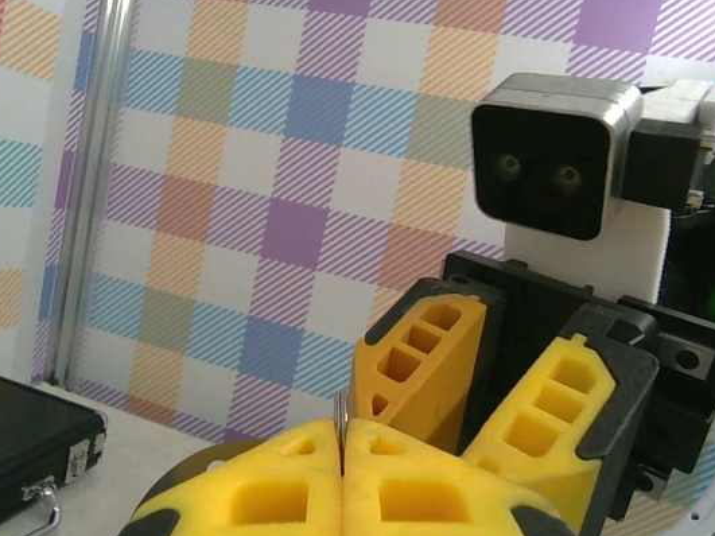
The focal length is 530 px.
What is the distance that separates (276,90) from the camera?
29.13 inches

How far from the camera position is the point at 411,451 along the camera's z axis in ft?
0.26

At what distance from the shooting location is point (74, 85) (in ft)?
2.45

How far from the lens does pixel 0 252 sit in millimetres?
689

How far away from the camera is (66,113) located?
744 millimetres

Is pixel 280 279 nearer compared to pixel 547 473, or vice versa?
pixel 547 473

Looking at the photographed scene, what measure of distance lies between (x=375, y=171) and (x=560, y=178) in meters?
0.57

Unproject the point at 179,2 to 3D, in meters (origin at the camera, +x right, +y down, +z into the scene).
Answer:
(-0.263, -0.394, 0.758)

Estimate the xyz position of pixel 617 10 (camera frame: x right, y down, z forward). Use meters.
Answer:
(0.317, -0.315, 0.642)

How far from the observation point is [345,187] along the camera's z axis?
731mm

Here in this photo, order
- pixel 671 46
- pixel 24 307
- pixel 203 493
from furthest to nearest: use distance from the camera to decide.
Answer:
pixel 24 307 > pixel 671 46 > pixel 203 493

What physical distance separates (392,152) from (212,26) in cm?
32.8

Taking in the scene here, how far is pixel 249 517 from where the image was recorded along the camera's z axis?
0.07 metres

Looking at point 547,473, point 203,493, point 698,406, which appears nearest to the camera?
point 203,493

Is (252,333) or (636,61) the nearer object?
(636,61)

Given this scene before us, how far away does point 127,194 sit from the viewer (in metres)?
0.80

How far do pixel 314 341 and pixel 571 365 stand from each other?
0.63 meters

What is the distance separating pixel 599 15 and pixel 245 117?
480mm

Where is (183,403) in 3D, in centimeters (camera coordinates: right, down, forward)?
(-26.7, 20.8, 80.9)

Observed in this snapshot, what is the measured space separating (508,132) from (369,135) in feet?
1.90

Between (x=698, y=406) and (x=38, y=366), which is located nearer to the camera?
(x=698, y=406)

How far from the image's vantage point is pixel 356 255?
28.94 inches

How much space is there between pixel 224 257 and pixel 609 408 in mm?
700
